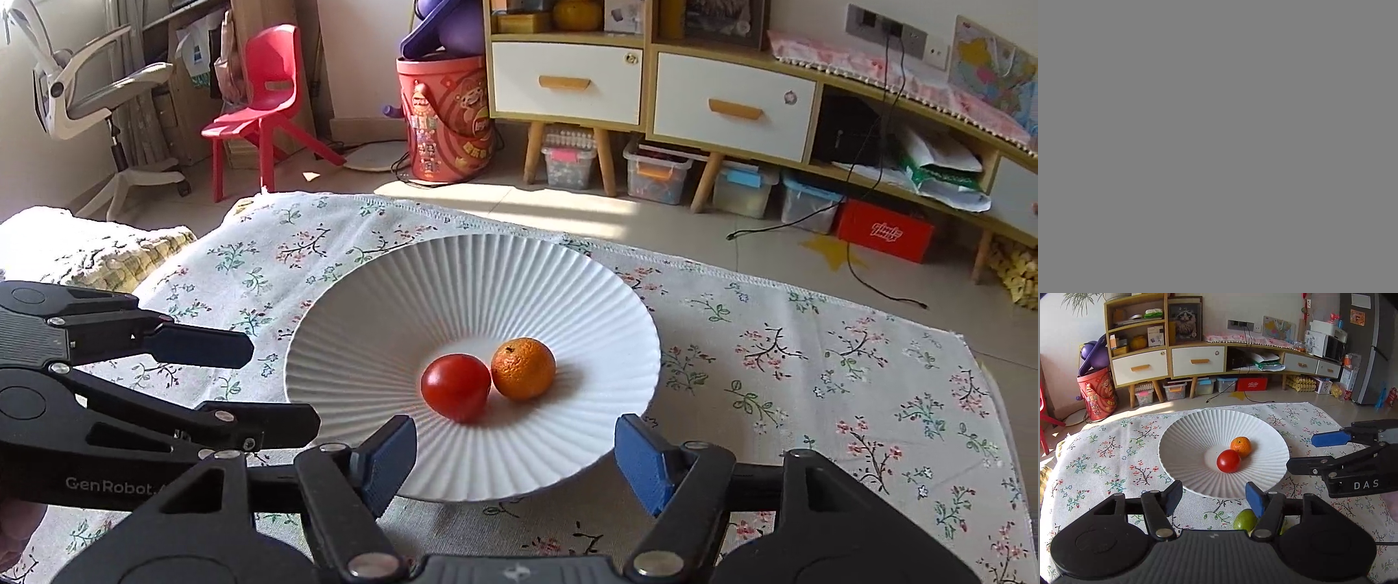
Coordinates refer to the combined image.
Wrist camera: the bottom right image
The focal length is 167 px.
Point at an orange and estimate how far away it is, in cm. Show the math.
Position in the image: (1240, 446)
Endpoints: (1233, 439), (1250, 453)
Size in the image = sqrt((1250 - 1233)^2 + (453 - 439)^2) = 22 px
True size: about 3.6 cm
Depth = focal length * true size / size in the image = 167 * 3.6 / 22 = 27.3 cm
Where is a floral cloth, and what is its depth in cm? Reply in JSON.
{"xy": [1106, 454], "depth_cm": 27.3}
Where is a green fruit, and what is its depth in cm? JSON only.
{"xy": [1245, 519], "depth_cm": 17.9}
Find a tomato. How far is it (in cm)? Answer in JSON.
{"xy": [1228, 461], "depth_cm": 24.0}
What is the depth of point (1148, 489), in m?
0.23
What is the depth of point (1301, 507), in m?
0.08
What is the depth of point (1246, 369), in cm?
113.3
